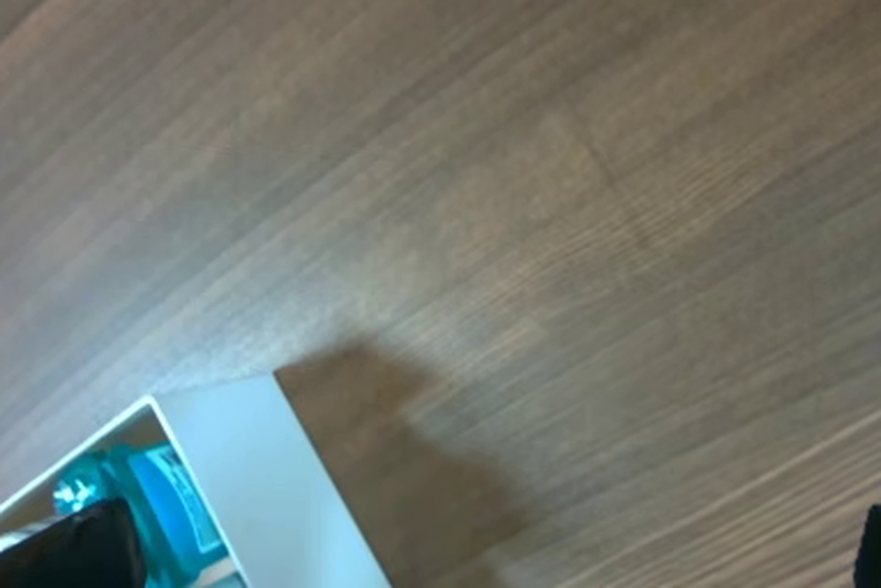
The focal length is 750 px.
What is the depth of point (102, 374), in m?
0.493
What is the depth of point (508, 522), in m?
0.414
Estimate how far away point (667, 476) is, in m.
0.391
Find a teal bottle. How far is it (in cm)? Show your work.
Pixel: (127, 473)
Edges: (91, 452), (196, 578)
Apparent span = √((196 − 91)² + (578 − 452)²) = 164 px
True span ≈ 7.7 cm
Depth = focal length × true span / apparent span = 750 × 7.7 / 164 = 35.2 cm
